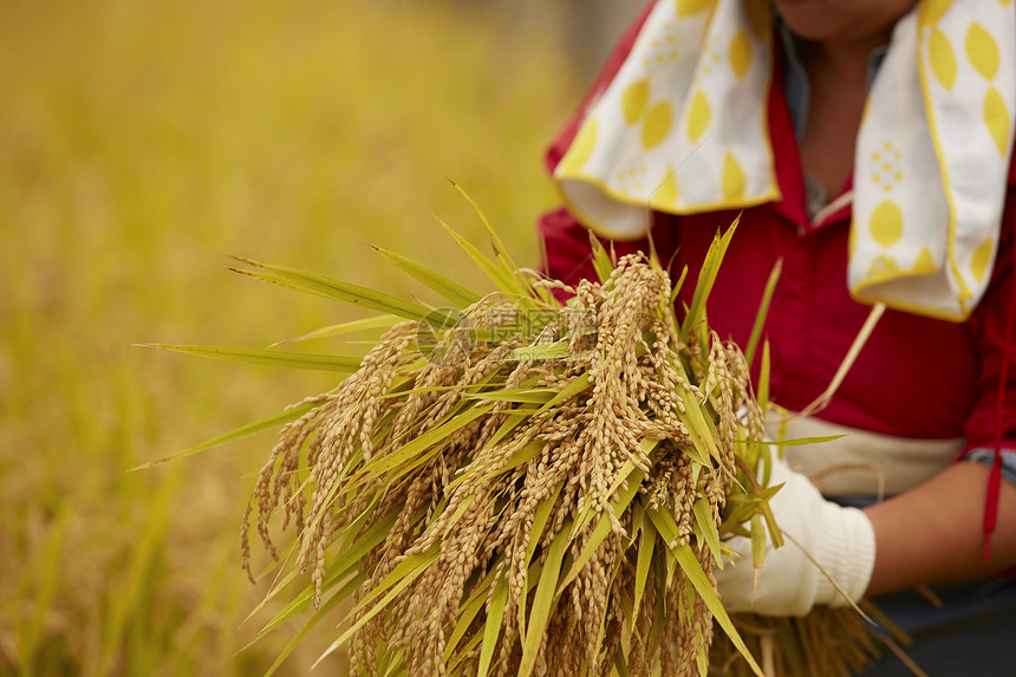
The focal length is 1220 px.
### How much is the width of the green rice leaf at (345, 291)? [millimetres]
12 millimeters

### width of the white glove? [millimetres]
113 millimeters

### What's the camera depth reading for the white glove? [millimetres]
938 millimeters

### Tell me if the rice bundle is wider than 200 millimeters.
yes

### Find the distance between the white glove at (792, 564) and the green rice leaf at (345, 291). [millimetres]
401 millimeters

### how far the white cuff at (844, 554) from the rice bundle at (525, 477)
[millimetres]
304 millimeters

